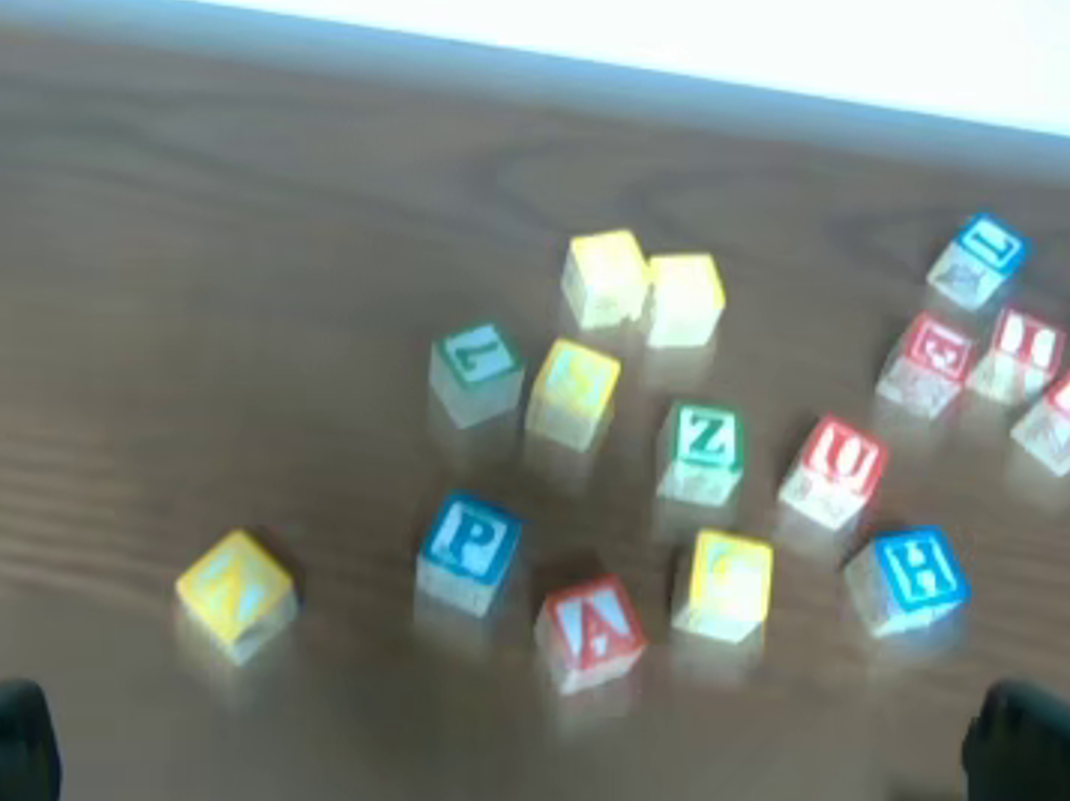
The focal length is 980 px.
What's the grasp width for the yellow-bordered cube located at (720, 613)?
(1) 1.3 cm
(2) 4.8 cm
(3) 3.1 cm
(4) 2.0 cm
3

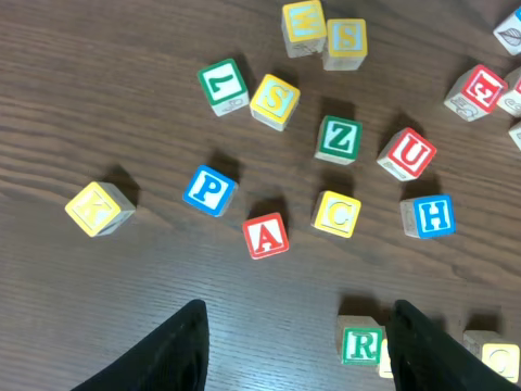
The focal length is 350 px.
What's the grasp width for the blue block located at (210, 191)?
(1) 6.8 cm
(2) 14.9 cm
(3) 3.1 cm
3

